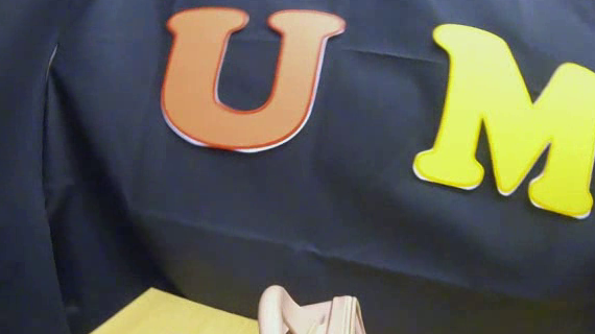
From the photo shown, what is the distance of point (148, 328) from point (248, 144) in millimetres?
375

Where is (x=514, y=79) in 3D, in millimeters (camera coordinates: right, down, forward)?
(337, -173, 433)

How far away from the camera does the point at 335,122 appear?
0.492 metres

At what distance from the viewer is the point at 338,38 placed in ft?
1.620

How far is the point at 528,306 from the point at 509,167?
0.911 feet

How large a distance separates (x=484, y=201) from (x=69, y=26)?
0.844 m

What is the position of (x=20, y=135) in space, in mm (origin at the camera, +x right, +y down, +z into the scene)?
(-526, -102, 481)

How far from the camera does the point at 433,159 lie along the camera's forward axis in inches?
18.20

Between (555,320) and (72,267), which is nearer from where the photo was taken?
(555,320)

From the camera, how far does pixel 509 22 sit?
1.415 feet

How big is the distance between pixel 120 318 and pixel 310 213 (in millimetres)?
379

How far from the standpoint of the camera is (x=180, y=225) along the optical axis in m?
0.531

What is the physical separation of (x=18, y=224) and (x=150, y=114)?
0.376 metres

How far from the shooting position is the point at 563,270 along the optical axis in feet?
1.369

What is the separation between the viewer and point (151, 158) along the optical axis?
21.16 inches

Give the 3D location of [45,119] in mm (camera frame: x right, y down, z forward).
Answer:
(-492, -135, 523)

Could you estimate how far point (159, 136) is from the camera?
53.6 centimetres

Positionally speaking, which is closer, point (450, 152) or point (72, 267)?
point (450, 152)

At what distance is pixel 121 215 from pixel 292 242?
327mm

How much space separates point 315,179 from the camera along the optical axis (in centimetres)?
49.7

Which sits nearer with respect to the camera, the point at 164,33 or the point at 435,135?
the point at 435,135
